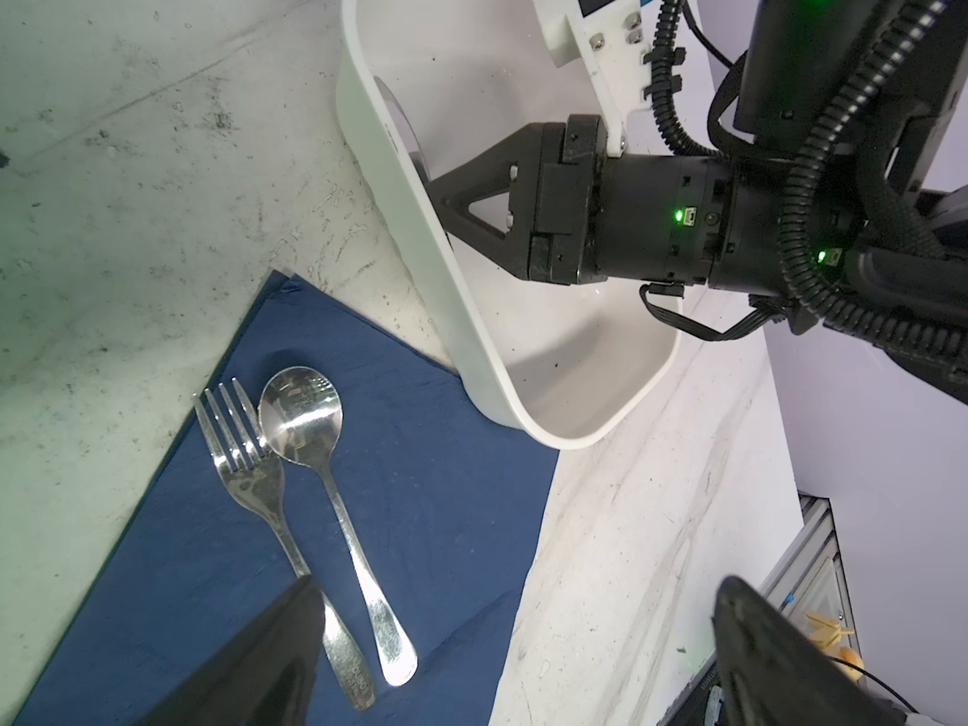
[request] Suppose the picture were reflected as in a mirror. Where would the gripper sit relative to the spoon near [301, 401], right or left?
[reply] Left.
[request] If a hook dragged the fork near [246, 462] horizontally until it lined up with the picture's centre, would it move left or right?
[reply] Right.
[request] If one arm comes in from the left edge of the photo and another from the right, which arm is nearer to the fork near [246, 462], left or right?
[reply] Left.
[request] In standard image coordinates, is the x value of the spoon near [301, 401] greater than half the image width?
[reply] No.
